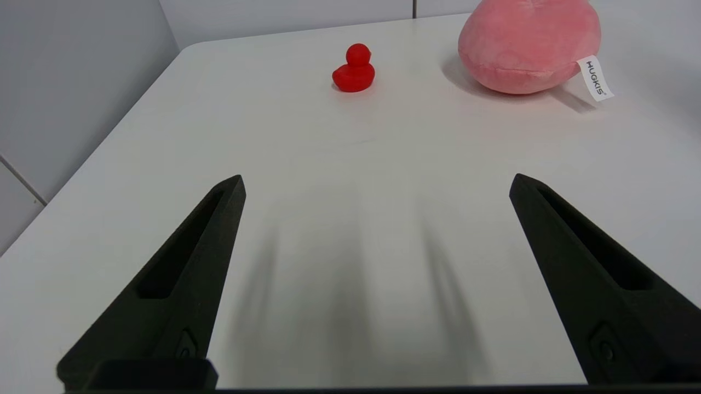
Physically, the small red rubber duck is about 5.1 cm in length.
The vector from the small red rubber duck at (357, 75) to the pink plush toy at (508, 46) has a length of 15.2 cm.
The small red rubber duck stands 4.0 cm high.
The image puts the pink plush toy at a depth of 31.2 cm.
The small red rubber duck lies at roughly 38.6 cm from the camera.
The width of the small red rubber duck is 3.3 cm.
